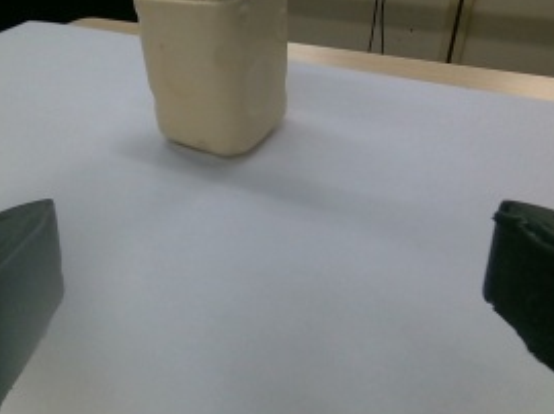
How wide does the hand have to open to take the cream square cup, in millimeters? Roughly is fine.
That'd be about 97 mm.
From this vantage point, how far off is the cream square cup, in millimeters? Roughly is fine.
Approximately 258 mm.
